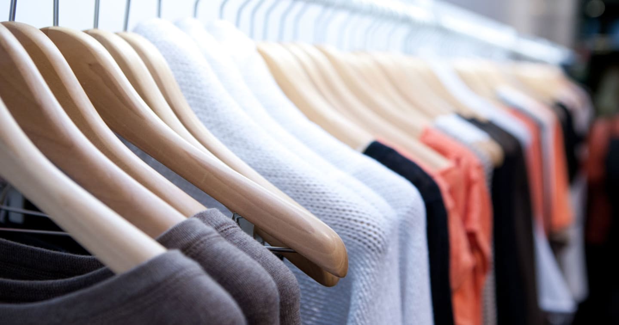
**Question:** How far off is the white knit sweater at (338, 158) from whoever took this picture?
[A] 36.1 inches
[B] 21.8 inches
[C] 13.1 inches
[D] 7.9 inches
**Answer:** [A] 36.1 inches

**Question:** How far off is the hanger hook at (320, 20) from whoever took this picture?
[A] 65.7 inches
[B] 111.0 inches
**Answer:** [A] 65.7 inches

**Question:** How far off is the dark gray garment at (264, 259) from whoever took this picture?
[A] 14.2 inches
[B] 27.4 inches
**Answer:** [B] 27.4 inches

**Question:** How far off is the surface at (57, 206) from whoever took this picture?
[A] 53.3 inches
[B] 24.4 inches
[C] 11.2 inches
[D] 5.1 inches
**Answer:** [B] 24.4 inches

